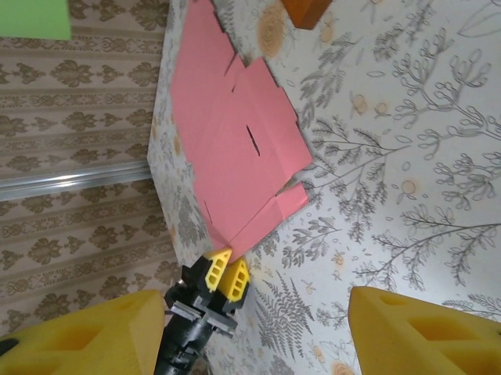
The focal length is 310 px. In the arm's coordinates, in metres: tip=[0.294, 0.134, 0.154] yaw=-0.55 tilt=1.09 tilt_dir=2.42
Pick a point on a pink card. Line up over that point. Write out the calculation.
Pink card: at (244, 144)
Where the gripper would land: (492, 215)
Gap right in the picture: about -0.239 m
Gap up in the picture: about 0.009 m
Picture right, in the arm's axes = (cos(yaw), sin(yaw)) = (cos(-0.55), sin(-0.55)) = (0.853, -0.523)
Picture up, in the arm's axes = (-sin(yaw), cos(yaw)) = (0.523, 0.853)
Move = gap right * picture right + gap up * picture up = -0.239 * (0.853, -0.523) + 0.009 * (0.523, 0.853) = (-0.199, 0.133) m
Target = tip + move = (0.294, 0.134) + (-0.199, 0.133) = (0.095, 0.267) m
Distance to move = sqrt((-0.199)^2 + 0.133^2) = 0.239 m
Lined up already (within 0.02 m)? 0.239 >= 0.02, so no
